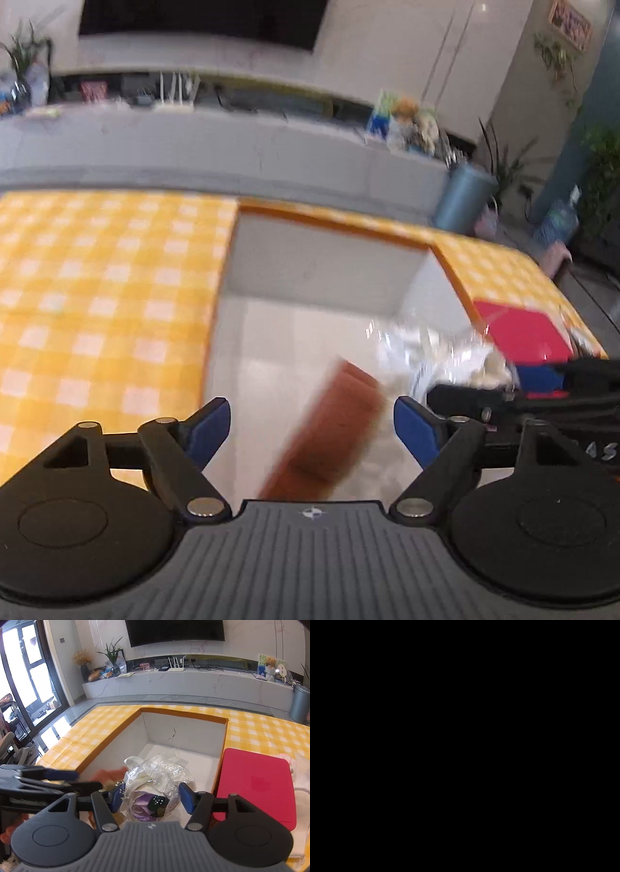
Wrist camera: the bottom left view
(1) Are the camera and the spot at column 90, row 634 separated by more than 1000 mm?
Solution: yes
(2) Check whether the distance from the camera to the box @ column 184, row 715 is below 200 mm.
Solution: no
(3) which is deeper the flat red case @ column 252, row 785 or the spot at column 200, row 765
Solution: the spot at column 200, row 765
